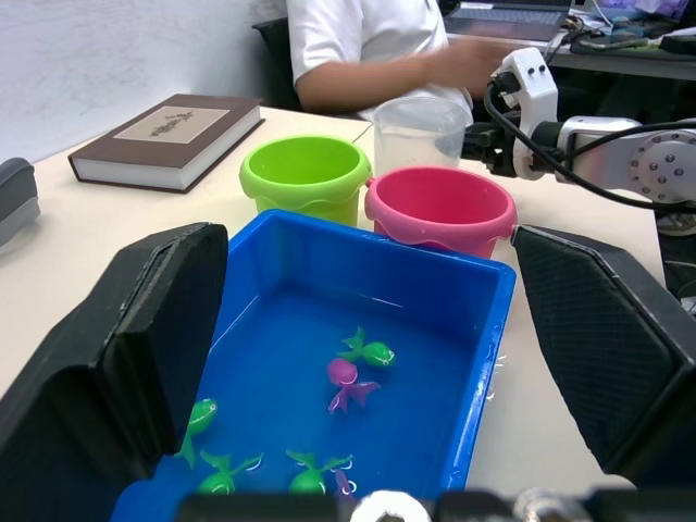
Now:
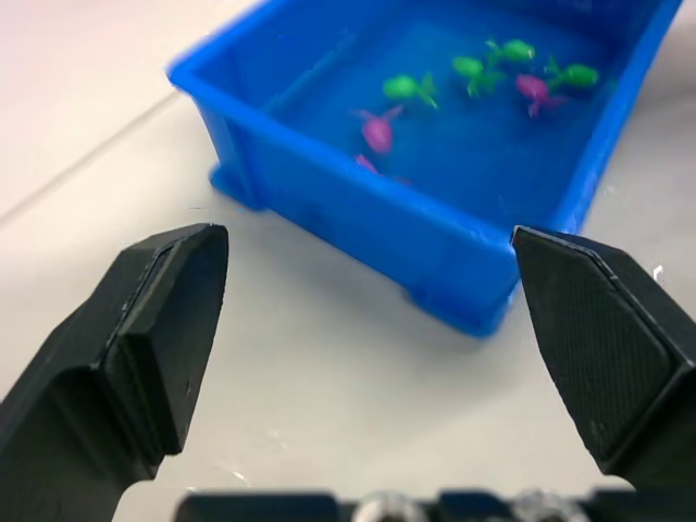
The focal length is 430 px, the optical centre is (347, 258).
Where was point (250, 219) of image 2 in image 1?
out of view
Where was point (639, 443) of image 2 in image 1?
on the gripper
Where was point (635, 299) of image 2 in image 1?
on the gripper
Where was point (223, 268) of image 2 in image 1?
on the gripper
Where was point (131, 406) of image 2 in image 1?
on the gripper
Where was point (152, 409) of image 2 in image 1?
on the gripper
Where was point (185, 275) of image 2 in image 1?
on the gripper
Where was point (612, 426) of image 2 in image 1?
on the gripper
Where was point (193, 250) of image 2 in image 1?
on the gripper
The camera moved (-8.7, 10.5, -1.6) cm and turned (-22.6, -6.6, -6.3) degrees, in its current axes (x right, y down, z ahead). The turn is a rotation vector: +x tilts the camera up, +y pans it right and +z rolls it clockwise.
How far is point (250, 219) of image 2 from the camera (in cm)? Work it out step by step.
Same point in image 1: out of view, so can't triangulate
Depth by eye ~ 25.0 cm
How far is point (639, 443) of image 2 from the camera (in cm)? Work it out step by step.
Same point in image 1: it moves with the camera, so can't triangulate
Depth by eye ~ 6.3 cm
